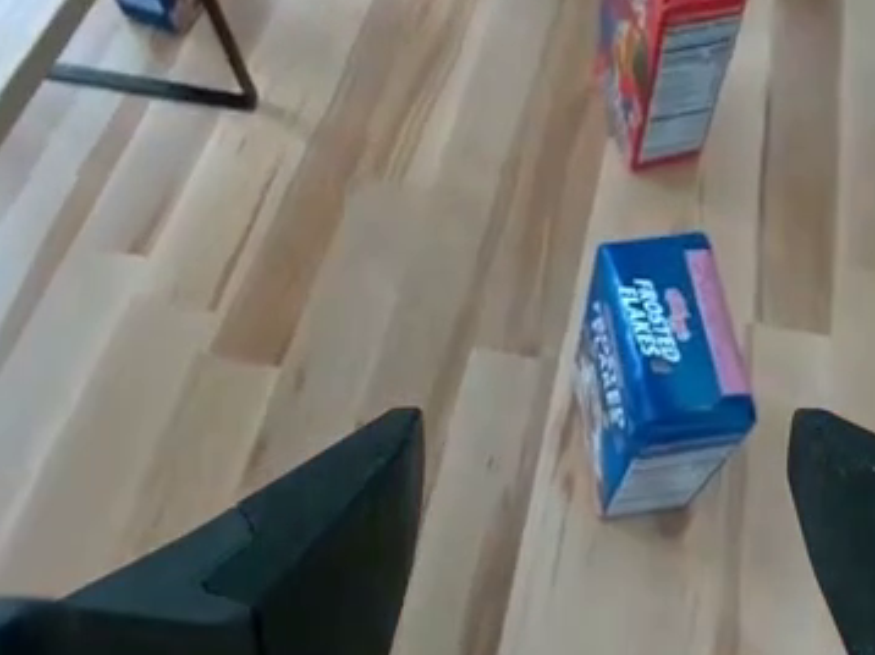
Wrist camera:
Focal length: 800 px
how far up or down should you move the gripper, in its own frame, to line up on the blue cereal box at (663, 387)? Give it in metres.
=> 0.055 meters down
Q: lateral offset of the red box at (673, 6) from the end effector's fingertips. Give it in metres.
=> 0.044 meters right
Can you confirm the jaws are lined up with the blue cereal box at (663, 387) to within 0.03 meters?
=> no
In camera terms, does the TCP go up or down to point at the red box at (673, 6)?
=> up
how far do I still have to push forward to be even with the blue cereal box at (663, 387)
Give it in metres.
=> 0.134 meters
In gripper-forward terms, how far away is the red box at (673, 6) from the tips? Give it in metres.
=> 0.271 meters
